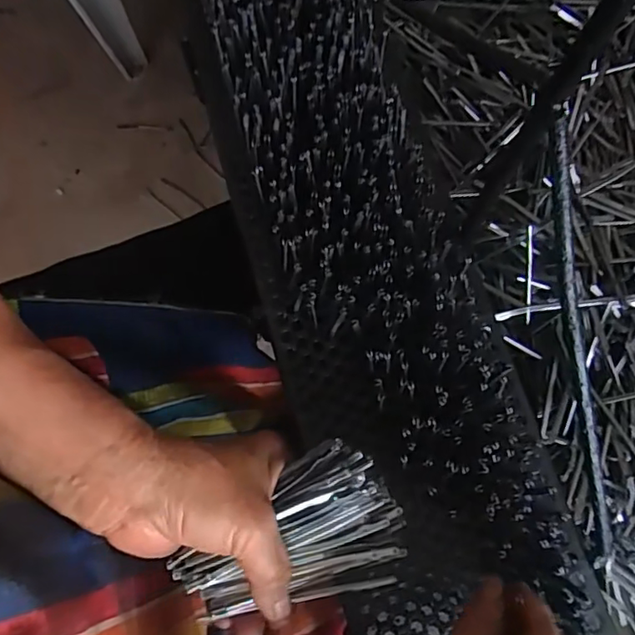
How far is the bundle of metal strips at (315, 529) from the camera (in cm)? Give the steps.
Edge pixels: (204, 616), (391, 496)
Actual span ≈ 11.7 cm
Span in pixels = √((391 - 204)² + (616 - 496)²) = 222 px
Focal length ≈ 580 px
Depth = focal length × actual span / span in pixels = 580 × 11.7 / 222 = 30.6 cm
